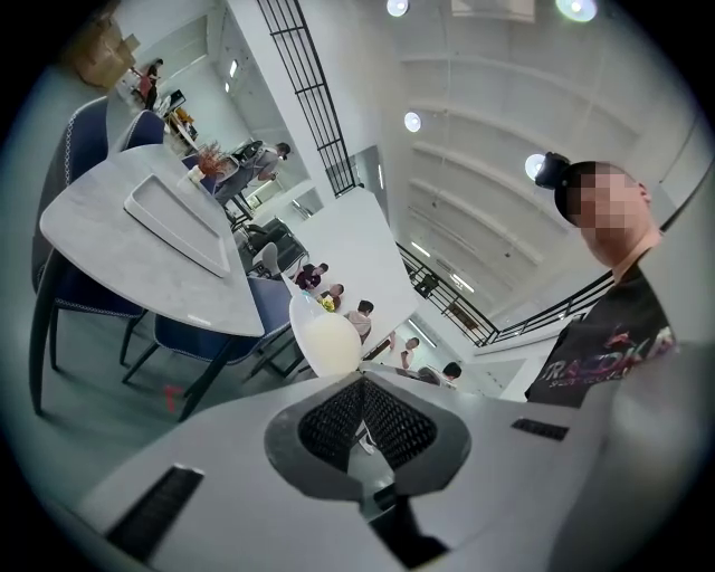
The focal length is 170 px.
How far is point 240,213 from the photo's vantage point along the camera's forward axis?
8.698 ft

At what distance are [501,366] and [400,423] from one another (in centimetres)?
370.7

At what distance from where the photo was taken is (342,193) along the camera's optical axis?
474.6 centimetres

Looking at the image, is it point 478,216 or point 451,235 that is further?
point 451,235

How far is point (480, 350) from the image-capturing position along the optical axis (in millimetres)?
3240

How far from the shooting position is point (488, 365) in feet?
8.868

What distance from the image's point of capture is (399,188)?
5643 mm

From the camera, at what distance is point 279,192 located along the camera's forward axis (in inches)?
187.78

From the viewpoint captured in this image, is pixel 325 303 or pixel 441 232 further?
pixel 441 232

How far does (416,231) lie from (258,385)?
729.9 centimetres

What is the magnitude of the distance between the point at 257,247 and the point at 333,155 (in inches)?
122.96

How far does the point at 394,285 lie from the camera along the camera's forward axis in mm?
3113

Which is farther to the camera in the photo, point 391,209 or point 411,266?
point 391,209

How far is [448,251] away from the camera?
607.2cm

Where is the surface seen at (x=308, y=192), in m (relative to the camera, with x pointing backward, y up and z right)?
(-4.251, 2.661, -1.402)

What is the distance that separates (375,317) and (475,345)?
3.229 m

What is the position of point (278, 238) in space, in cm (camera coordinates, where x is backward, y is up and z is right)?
(-329.1, 104.3, -169.3)
